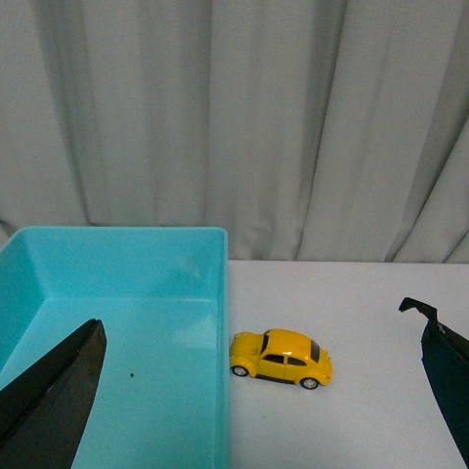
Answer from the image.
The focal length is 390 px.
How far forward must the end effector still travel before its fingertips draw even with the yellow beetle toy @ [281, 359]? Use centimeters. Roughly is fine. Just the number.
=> 19
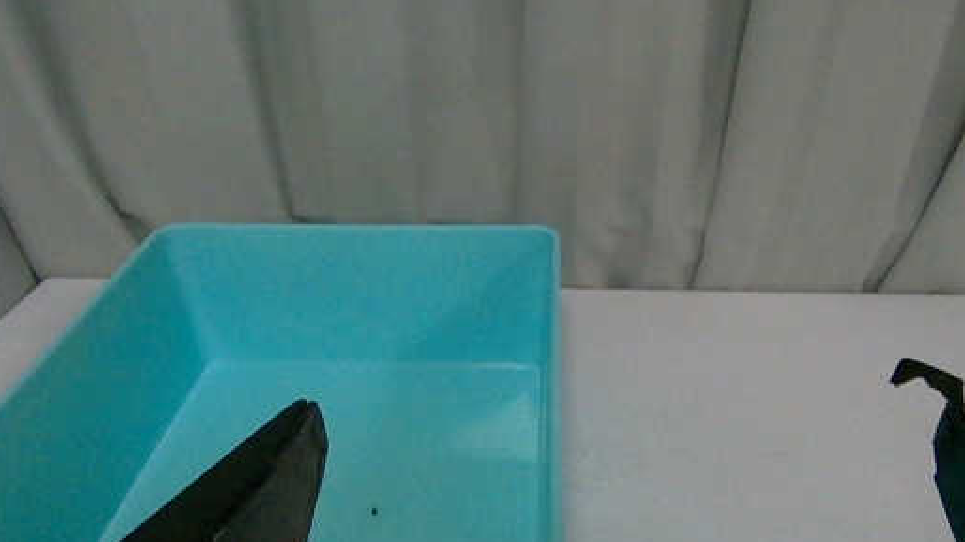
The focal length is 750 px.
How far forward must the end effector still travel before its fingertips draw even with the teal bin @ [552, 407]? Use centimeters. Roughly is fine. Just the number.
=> 18
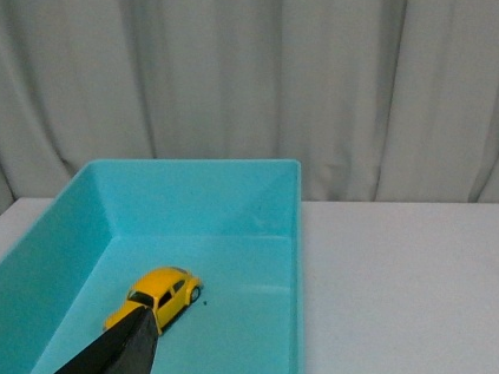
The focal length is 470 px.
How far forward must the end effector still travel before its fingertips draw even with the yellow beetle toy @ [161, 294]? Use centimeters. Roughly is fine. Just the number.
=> 24
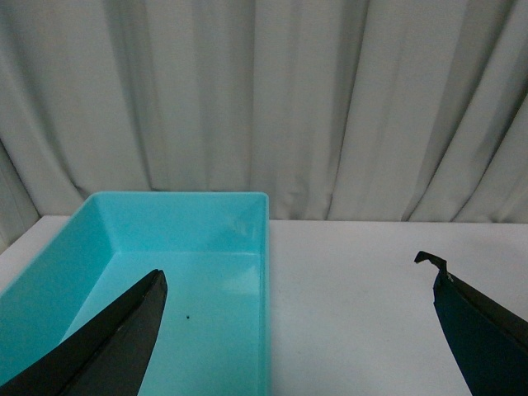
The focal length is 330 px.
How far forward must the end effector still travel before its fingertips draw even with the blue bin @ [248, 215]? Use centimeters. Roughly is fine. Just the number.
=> 32
